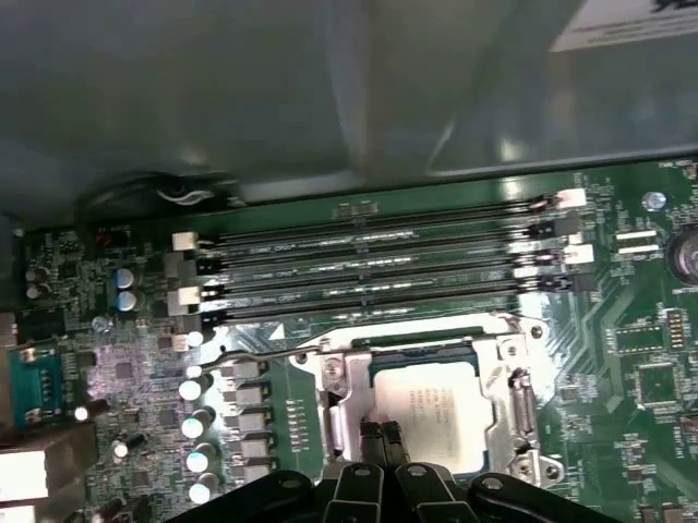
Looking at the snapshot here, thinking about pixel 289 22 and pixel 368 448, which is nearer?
pixel 289 22

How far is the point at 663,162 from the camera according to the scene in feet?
0.561

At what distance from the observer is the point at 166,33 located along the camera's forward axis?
0.065m

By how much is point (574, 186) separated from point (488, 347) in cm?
7.3

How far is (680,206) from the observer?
0.170 metres

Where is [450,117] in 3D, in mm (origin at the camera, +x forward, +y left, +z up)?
(108, -26, 38)

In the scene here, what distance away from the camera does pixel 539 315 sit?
171 millimetres

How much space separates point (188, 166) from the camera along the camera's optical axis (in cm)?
13.5

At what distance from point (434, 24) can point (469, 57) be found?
0.046ft

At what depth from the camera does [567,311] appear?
17.1cm

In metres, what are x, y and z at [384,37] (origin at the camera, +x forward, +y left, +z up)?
(0.069, -0.006, 0.037)

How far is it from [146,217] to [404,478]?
0.142 m

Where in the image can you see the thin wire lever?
(263, 355)

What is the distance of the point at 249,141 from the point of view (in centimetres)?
11.7

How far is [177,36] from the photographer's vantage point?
66 mm

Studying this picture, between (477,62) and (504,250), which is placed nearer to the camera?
(477,62)

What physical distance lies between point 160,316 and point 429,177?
12.3 cm

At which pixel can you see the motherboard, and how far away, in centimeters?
(622,328), 17.0 centimeters

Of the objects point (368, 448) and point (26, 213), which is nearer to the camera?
point (368, 448)
